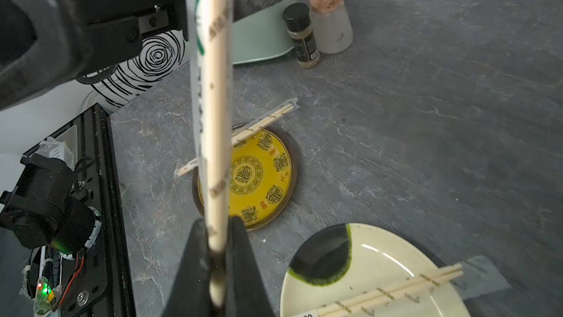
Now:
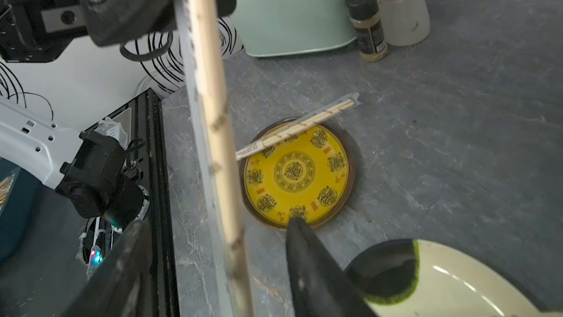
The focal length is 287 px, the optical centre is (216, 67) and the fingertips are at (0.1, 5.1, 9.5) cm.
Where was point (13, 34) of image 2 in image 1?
out of view
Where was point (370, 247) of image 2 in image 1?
[312, 236]
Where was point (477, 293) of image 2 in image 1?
[394, 261]
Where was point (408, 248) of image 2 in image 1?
[342, 232]
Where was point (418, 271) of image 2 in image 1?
[351, 251]
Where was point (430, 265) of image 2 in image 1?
[360, 244]
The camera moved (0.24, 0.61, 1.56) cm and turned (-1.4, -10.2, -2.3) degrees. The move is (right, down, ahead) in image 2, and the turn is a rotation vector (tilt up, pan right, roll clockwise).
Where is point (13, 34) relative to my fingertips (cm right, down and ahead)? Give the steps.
Match in image 1: out of view, so can't triangulate
Depth by eye ≈ 22.3 cm
Right of the camera ≈ -15.8 cm
Down from the camera ≈ -2.4 cm
From the fingertips = (right, down, depth) − fingertips = (-15.8, -2.4, 22.3) − (0.1, 5.1, 9.5) = (-15.9, -7.5, 12.8) cm
Is that point where the fingertips would close? no
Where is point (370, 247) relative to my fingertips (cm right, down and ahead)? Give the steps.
Match in image 1: (312, 236)
Lens distortion: small
With the camera's turn undone = (312, 236) rotated by (1.4, 10.2, 2.3) degrees = (364, 244)
Parallax in x = 364 − 370 = -6 px, too small to triangulate
Depth by eye ≈ 27.2 cm
Right of the camera ≈ 14.7 cm
Down from the camera ≈ 15.9 cm
From the fingertips = (right, down, depth) − fingertips = (14.7, 15.9, 27.2) − (0.1, 5.1, 9.5) = (14.6, 10.8, 17.7) cm
Is that point where the fingertips would close? no
